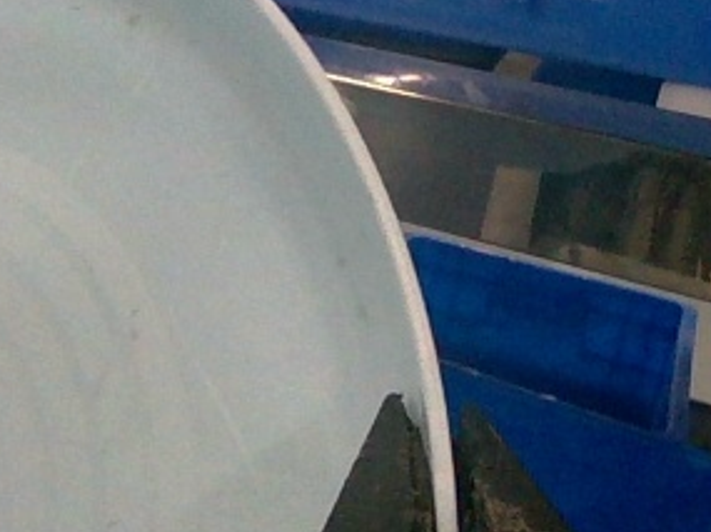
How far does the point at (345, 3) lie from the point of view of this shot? 32.2 cm
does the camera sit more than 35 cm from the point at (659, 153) nope
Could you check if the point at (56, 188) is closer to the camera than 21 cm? yep
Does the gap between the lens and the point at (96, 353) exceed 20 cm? nope
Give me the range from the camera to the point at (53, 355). 12.5 cm
